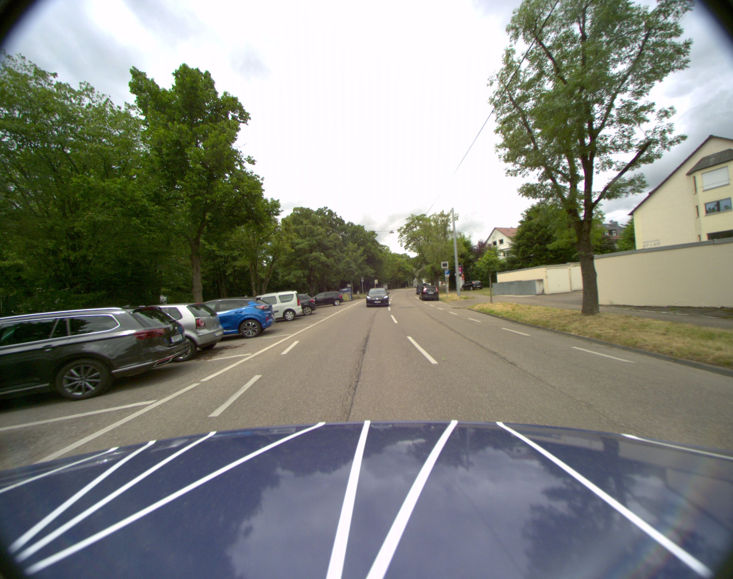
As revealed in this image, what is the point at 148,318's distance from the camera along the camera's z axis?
5127 millimetres

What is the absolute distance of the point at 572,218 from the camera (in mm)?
8611

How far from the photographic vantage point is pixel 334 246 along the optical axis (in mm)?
31487

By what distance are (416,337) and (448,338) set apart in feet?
3.40

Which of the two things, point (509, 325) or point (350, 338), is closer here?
point (350, 338)

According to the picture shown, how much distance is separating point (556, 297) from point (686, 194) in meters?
20.1

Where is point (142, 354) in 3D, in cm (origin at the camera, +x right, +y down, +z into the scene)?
(-393, 108, 449)

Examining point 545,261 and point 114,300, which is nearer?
point 114,300

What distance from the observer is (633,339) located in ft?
20.5

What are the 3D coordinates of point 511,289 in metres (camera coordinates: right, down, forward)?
(13.13, -0.31, 23.45)

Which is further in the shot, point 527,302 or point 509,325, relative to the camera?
point 527,302

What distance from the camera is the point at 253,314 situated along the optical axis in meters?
9.11

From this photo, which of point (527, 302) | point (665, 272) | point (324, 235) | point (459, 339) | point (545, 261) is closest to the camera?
point (459, 339)

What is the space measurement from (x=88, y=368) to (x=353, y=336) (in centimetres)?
626

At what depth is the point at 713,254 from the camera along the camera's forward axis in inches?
362

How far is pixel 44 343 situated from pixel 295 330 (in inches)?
283

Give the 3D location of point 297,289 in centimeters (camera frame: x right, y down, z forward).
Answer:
(-1330, -61, 4847)

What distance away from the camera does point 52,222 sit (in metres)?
12.7

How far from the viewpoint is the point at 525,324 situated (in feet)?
32.8

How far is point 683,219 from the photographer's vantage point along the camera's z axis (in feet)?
80.8

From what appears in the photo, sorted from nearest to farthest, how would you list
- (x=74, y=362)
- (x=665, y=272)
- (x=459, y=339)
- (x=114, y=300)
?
(x=74, y=362) < (x=459, y=339) < (x=665, y=272) < (x=114, y=300)

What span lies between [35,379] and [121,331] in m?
1.17

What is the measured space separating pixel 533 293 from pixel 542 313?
39.5 feet
